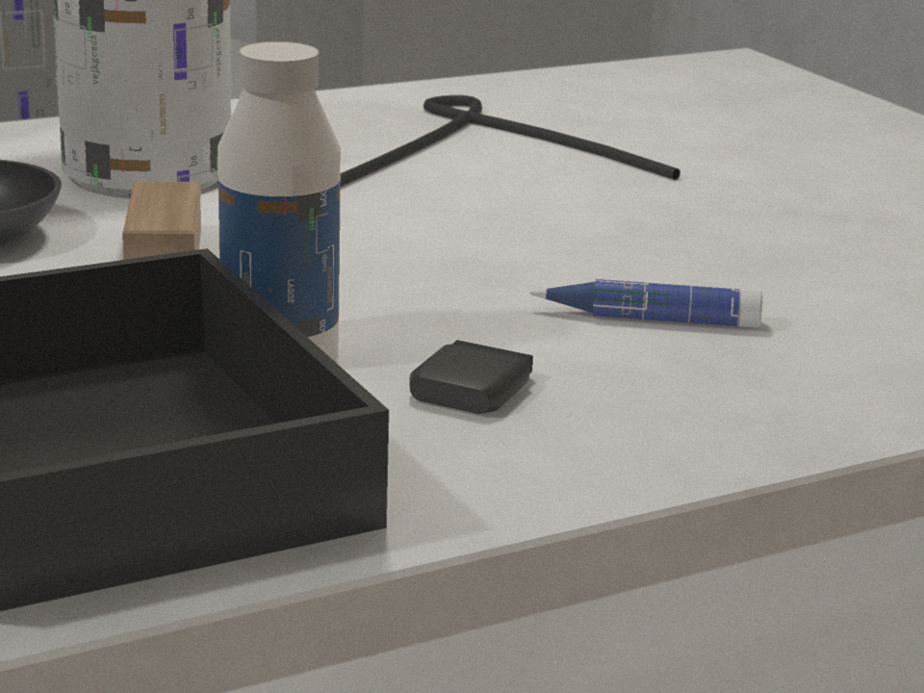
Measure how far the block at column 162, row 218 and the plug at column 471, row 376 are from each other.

19.3 centimetres

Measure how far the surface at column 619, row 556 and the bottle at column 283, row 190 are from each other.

19.4 centimetres

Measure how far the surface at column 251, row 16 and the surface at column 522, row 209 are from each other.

344.3 centimetres

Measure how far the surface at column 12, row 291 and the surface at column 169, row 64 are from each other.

23.6 centimetres

